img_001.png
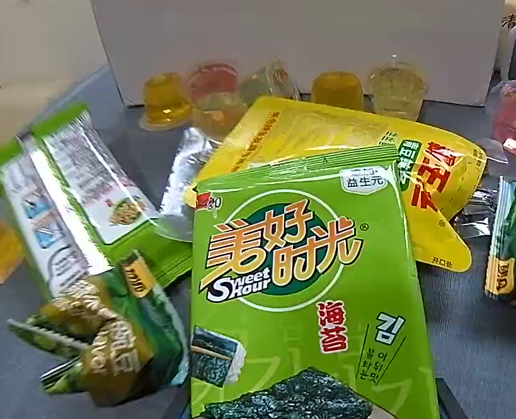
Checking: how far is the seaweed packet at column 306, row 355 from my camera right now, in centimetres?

9.9

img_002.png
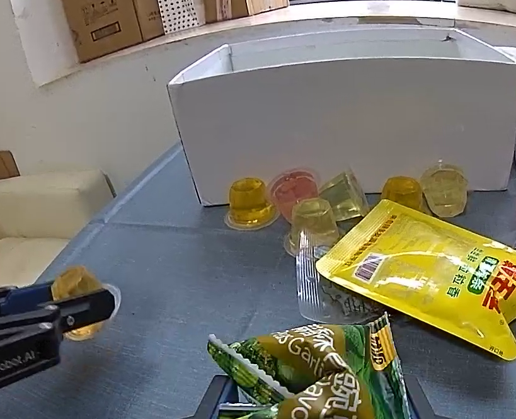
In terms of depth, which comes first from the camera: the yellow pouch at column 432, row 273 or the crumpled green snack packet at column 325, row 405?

crumpled green snack packet

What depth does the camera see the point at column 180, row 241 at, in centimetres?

32.6

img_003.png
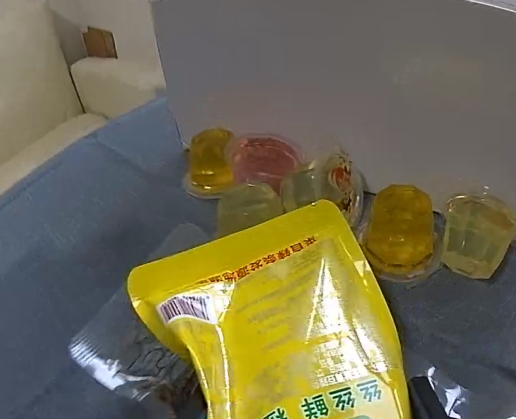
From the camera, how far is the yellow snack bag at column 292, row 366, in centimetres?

10.2

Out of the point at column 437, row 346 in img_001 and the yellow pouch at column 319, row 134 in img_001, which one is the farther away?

yellow pouch at column 319, row 134 in img_001

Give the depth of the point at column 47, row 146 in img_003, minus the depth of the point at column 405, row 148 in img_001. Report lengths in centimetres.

87.4

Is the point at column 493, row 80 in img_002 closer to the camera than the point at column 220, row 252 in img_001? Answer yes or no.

no

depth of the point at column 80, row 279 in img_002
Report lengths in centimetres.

21.7

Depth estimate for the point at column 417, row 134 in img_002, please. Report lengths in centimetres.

29.3

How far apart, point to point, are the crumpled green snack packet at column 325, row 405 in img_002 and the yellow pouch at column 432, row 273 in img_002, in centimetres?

14.3

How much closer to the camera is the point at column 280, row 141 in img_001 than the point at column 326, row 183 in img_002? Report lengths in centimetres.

12.4

